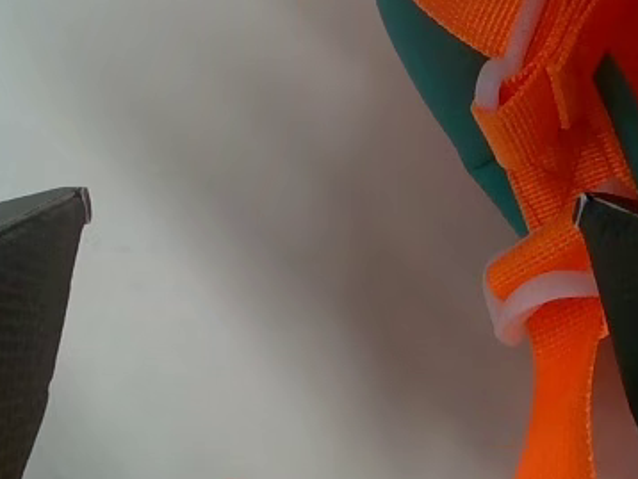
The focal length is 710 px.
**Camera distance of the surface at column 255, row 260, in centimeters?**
17.7 cm

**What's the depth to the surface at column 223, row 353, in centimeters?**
16.7 cm

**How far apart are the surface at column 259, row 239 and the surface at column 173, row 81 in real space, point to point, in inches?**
2.4 in

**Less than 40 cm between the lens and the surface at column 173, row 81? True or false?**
True

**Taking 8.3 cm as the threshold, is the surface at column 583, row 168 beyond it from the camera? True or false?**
True

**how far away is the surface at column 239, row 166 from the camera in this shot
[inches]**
7.5 in

